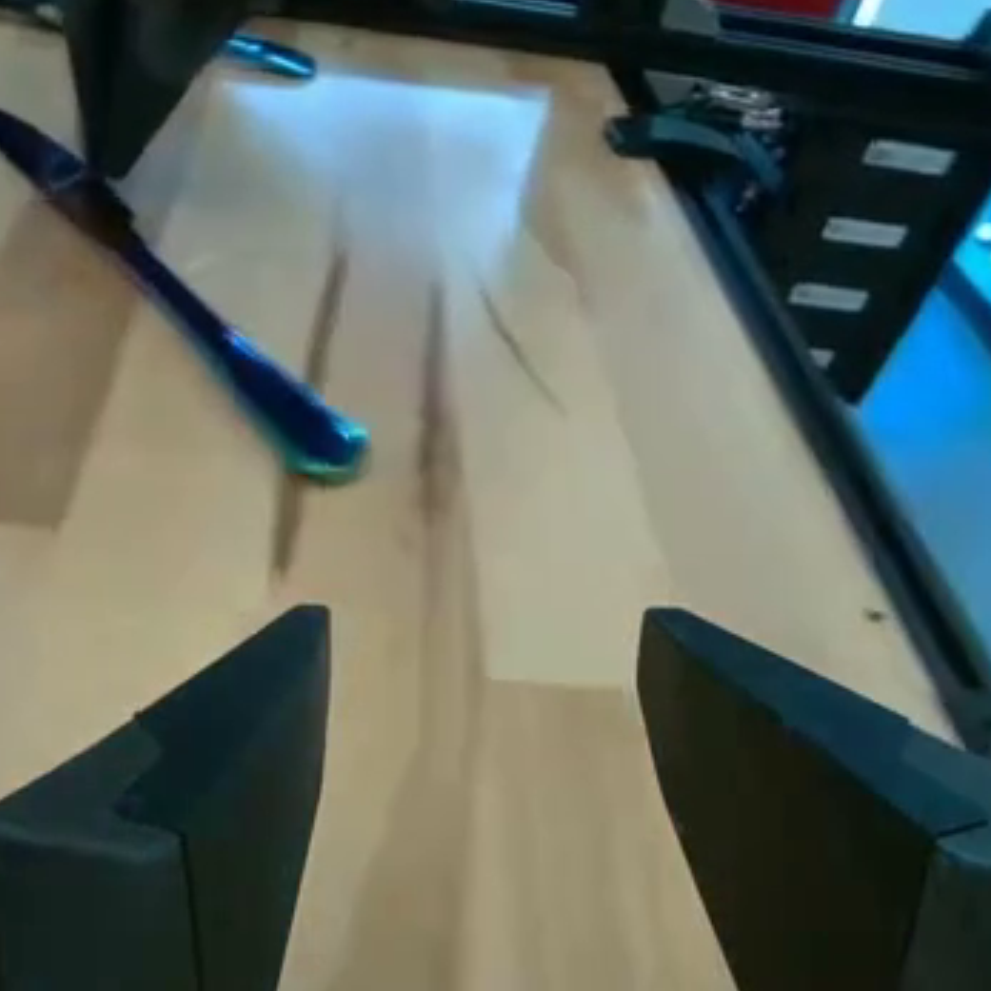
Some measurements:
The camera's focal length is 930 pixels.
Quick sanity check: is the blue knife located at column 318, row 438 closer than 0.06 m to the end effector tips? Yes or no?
no
